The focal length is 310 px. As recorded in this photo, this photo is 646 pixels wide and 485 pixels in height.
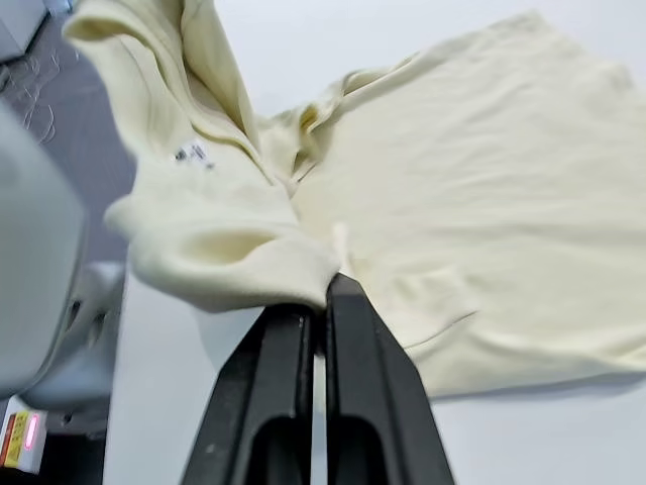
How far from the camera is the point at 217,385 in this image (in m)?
0.060

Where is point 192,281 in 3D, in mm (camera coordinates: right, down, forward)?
(-29, 5, 69)

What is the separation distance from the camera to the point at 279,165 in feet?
0.907

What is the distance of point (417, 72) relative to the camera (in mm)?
326

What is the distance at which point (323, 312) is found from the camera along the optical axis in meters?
0.072

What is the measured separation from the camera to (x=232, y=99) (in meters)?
0.193

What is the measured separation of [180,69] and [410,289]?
0.622 ft

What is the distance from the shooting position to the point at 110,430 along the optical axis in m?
0.202

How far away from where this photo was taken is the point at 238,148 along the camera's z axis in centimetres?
18.4

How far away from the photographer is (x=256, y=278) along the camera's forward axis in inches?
2.72

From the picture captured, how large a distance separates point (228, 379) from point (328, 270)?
3.5 centimetres

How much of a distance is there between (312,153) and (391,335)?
258mm

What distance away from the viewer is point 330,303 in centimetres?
7.1

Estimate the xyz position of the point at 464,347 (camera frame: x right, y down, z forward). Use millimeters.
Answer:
(82, 51, 178)

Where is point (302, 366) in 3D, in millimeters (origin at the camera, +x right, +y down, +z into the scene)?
(-4, 21, 60)
